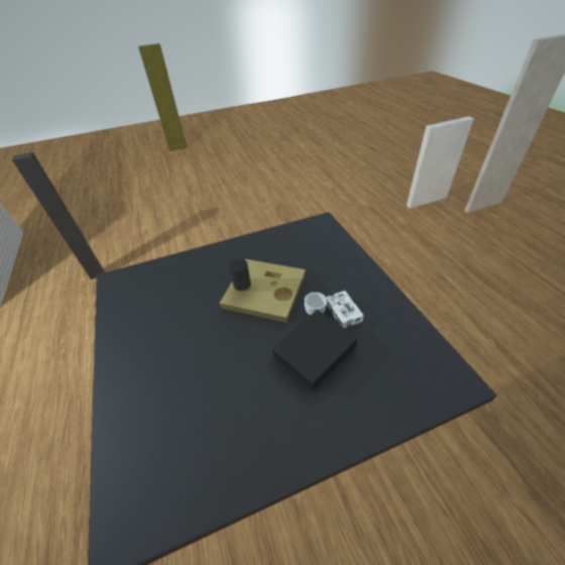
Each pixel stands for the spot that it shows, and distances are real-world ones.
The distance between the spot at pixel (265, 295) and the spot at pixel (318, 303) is 134 mm.
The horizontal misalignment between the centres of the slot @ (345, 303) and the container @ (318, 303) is 73 mm.
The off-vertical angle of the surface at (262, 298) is 90 degrees.
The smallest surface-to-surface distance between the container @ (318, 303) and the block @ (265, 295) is 29 mm.
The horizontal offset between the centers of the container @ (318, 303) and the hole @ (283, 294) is 86 mm.
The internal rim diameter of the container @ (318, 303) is 49 mm.
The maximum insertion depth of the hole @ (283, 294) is 18 mm.
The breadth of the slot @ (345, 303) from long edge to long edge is 22 mm.
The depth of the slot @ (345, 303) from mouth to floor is 10 mm.
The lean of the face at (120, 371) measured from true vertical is 90 degrees.
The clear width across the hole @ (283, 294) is 49 mm.
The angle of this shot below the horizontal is 45 degrees.
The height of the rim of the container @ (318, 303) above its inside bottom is 23 mm.
